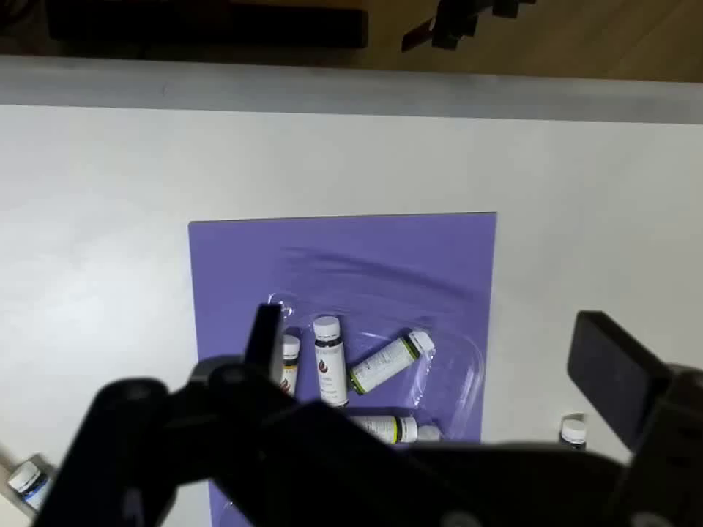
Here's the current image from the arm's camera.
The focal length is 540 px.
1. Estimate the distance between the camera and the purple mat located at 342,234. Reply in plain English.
About 450mm.
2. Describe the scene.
Several small bottles with white caps and labels lie in a clear plastic tray on a purple mat, which rests on a white surface. A black gripper covers much of the lower part of the view, and a bottle sits on the white surface near each side. Beyond the edge of the surface, a brown area with some dark objects is visible.
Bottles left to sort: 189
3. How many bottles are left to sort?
189 bottles
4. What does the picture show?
A black gripper is over a white surface with small white-capped bottles, some of them in a clear tray on a purple mat.
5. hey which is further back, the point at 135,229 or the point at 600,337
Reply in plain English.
I'd go with the point at 135,229.
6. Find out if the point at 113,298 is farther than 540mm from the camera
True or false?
False.
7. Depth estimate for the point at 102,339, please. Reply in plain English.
Approximately 438mm.
